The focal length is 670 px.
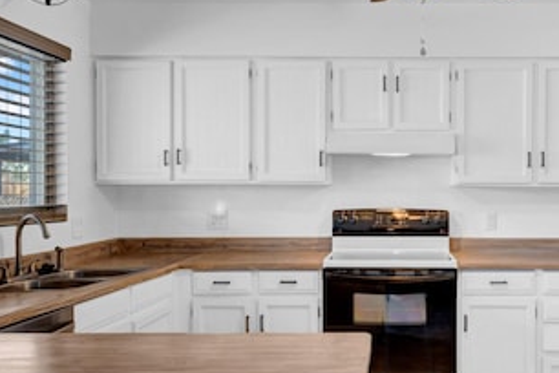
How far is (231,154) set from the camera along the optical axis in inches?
159

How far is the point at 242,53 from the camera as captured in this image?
13.2 feet

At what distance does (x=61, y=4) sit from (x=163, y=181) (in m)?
1.08

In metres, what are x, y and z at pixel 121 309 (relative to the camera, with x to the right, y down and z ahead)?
(-0.67, 0.54, 3.05)

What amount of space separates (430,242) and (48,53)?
232 centimetres

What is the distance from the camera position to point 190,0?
13.2 feet

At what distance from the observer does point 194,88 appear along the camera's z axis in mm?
4072

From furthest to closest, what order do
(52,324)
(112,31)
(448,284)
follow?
(112,31)
(448,284)
(52,324)

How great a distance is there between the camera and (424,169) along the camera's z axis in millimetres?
4140

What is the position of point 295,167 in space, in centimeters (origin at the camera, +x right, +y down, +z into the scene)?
(10, -11, 398)

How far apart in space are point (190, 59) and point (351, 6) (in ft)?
3.25

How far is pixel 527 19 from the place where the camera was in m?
3.72

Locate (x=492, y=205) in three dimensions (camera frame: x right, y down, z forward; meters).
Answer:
(1.35, 0.12, 4.08)

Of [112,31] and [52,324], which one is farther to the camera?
[112,31]

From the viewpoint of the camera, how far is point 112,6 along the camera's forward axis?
414 centimetres

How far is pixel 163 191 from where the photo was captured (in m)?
4.42

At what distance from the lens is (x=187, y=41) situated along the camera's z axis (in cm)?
407

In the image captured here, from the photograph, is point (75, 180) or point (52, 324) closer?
point (52, 324)

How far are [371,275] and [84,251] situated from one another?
5.30 feet

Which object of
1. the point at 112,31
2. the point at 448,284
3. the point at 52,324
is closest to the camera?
the point at 52,324

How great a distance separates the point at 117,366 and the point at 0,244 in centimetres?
188

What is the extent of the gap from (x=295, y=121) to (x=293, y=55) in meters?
0.38

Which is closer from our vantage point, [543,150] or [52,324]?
[52,324]
